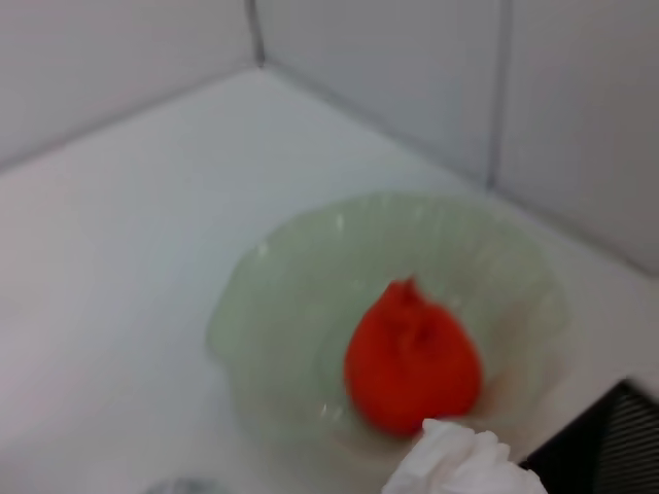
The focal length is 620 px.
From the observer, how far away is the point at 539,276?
0.395 m

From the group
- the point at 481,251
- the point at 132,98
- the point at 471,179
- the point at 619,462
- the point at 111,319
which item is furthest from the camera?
the point at 132,98

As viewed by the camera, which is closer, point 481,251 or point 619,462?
point 619,462

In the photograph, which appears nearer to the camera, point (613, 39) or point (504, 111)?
point (613, 39)

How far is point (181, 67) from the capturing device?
752 mm

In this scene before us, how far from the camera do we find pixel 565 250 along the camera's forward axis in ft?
1.564

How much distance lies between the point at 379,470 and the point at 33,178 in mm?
499

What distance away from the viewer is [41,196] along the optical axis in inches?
24.93

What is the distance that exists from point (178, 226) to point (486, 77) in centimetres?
29.4

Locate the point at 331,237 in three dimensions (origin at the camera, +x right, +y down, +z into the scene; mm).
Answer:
(-4, -8, 453)

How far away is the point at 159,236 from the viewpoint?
559 millimetres

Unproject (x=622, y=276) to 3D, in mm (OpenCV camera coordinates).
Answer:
(205, 20, 450)

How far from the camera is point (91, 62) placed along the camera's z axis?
2.262 feet

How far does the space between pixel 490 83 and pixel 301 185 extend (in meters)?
0.196

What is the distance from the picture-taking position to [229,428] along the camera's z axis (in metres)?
0.397

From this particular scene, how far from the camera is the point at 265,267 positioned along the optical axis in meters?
0.434

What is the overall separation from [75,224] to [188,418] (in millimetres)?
269

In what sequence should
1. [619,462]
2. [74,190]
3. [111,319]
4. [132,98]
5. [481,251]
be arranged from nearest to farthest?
[619,462] → [481,251] → [111,319] → [74,190] → [132,98]

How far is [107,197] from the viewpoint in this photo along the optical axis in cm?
61.6

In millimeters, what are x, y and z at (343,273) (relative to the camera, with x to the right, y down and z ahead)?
(5, 18, 458)

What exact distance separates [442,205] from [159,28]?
17.36 inches

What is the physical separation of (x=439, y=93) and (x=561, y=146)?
12.9 cm

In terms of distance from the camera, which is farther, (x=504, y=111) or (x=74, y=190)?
(x=74, y=190)
